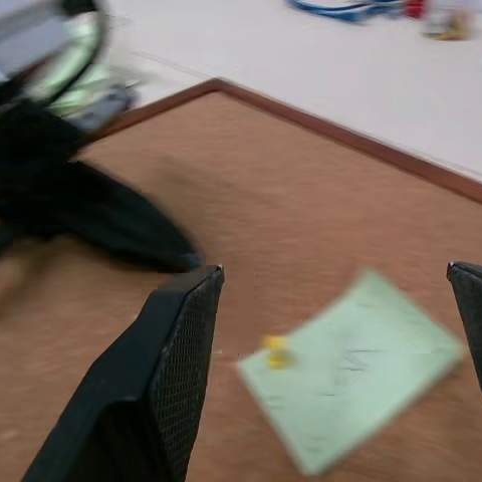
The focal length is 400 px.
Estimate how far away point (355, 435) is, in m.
0.14
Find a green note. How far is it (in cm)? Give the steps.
Position in the image: (352, 363)
Edges: (316, 316), (389, 419)
Apparent size = √((389 - 316)² + (419 - 316)²) = 126 px
Actual size ≈ 5.1 cm
Depth = focal length · actual size / apparent size = 400 · 5.1 / 126 = 16.2 cm
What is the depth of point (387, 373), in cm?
15.6
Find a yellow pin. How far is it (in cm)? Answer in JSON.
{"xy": [275, 349], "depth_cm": 16.1}
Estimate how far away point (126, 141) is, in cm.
29.1
